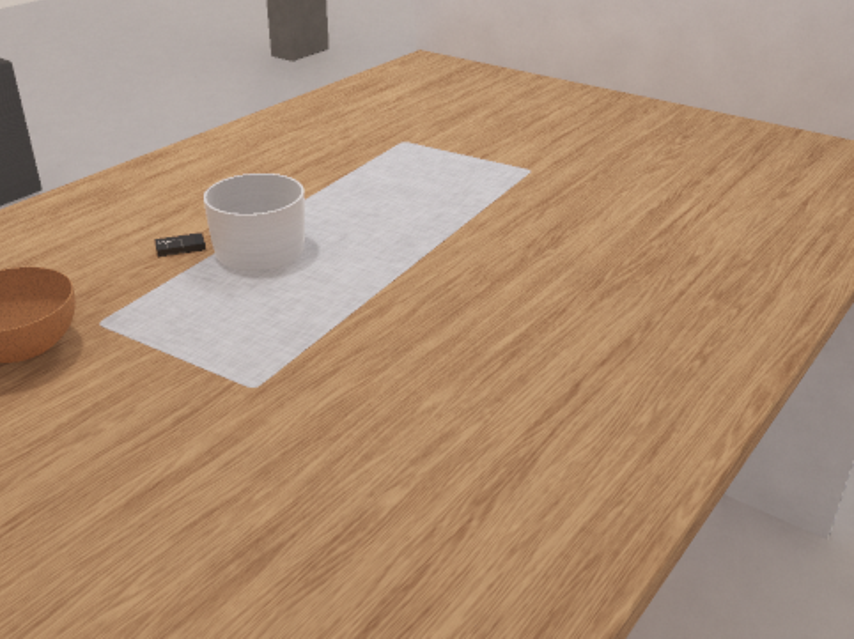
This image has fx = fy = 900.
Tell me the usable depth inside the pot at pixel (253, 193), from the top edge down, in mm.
71 millimeters.
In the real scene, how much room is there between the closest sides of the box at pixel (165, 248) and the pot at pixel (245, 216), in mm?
10 millimeters.
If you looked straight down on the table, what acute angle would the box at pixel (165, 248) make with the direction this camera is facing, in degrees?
71 deg.
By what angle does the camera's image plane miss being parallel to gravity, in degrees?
33 deg.
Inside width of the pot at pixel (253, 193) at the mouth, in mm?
110 millimeters.
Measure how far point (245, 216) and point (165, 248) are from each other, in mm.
131 millimeters.
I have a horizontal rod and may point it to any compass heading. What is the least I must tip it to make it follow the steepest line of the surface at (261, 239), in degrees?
87 deg.
